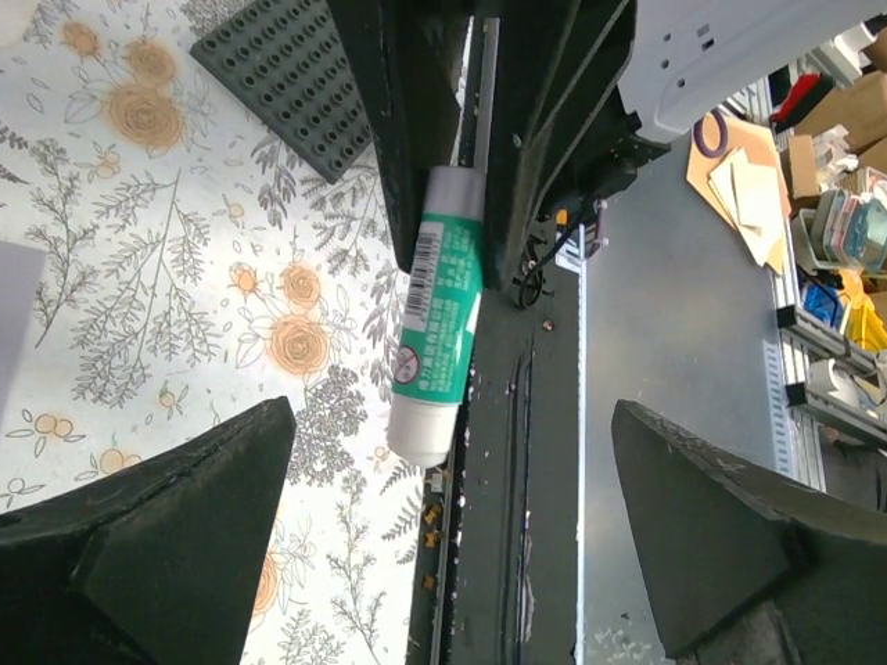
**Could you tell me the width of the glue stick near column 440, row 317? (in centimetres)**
1.9 centimetres

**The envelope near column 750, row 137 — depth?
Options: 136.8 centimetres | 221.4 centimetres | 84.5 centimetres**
84.5 centimetres

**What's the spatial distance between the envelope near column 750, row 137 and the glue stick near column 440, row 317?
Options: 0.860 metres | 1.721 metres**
0.860 metres

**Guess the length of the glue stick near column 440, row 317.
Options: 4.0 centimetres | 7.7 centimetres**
7.7 centimetres

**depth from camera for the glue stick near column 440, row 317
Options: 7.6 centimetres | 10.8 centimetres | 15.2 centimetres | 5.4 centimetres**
15.2 centimetres

